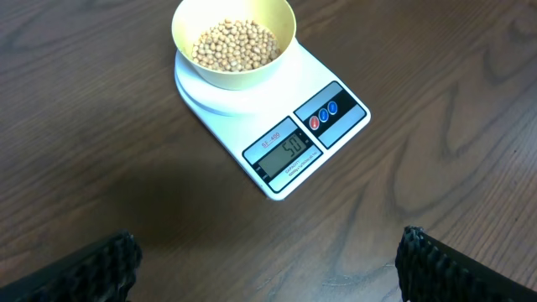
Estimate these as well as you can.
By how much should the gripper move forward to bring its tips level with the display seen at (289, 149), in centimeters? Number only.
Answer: 18
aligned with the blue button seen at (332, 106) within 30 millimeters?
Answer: No
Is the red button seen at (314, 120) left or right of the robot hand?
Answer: right
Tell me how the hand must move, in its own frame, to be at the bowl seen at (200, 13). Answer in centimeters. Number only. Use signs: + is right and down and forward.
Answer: (-7, -8, +25)
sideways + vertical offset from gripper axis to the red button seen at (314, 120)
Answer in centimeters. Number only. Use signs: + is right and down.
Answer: (+5, +3)
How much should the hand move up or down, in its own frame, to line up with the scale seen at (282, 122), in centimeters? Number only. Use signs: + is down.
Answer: +3
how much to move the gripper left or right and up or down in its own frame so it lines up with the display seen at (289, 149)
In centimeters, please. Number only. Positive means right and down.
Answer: (+2, +5)
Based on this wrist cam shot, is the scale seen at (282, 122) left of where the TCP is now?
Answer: No
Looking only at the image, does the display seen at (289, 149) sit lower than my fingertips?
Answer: No
